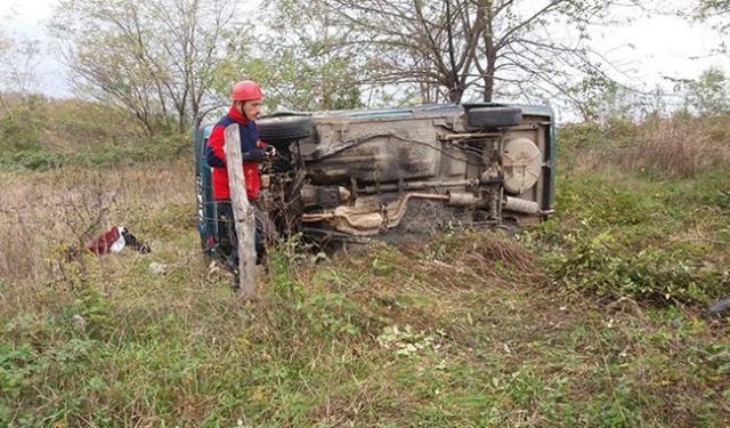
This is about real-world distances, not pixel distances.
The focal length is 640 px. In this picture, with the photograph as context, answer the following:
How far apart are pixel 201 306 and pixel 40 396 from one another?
3.72ft

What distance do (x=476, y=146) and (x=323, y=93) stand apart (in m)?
4.83

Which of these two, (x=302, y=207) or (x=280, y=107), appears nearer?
(x=302, y=207)

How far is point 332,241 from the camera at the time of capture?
608cm

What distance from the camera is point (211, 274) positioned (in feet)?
15.9

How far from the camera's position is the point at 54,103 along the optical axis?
74.5ft

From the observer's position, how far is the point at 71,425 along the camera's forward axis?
322 cm

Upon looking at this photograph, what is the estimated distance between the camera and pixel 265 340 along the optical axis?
3893 mm

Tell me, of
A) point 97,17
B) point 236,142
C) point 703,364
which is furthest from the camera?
point 97,17

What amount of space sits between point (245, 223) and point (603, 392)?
8.24 feet

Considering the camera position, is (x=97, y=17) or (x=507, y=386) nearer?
(x=507, y=386)

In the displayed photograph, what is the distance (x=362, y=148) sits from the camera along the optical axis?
6.08 meters

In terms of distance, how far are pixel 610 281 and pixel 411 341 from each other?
174 cm

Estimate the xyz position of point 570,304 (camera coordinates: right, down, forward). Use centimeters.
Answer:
(153, 67, 473)

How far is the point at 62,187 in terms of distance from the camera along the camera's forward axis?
8680mm

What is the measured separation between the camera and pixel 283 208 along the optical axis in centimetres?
564

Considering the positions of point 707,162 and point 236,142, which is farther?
point 707,162

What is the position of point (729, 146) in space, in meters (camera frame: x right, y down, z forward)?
(6.31, -1.16, 10.99)

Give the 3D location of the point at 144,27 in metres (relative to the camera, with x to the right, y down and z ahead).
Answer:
(-6.46, -5.44, 18.58)

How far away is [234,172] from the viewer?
4.53m

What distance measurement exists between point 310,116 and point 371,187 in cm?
91

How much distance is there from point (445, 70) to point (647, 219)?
4887 mm

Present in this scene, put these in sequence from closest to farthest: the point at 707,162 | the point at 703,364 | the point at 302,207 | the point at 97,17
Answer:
the point at 703,364, the point at 302,207, the point at 707,162, the point at 97,17
